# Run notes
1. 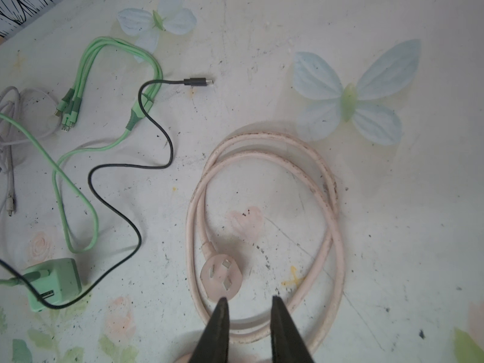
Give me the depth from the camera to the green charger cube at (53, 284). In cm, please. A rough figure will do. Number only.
20

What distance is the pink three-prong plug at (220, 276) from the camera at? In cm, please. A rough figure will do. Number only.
17

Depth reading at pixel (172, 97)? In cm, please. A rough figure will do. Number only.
24

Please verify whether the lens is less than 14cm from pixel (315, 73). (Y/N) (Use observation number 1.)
N

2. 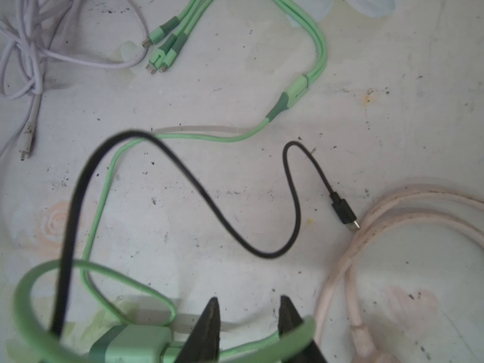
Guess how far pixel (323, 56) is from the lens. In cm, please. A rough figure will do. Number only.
17

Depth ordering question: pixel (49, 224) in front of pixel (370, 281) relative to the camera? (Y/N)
N

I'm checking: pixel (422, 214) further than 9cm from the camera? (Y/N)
Y

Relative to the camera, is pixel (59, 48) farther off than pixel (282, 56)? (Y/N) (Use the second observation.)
Y

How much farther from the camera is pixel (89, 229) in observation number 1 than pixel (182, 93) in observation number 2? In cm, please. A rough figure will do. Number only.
7

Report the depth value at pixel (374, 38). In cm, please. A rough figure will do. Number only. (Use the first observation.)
18

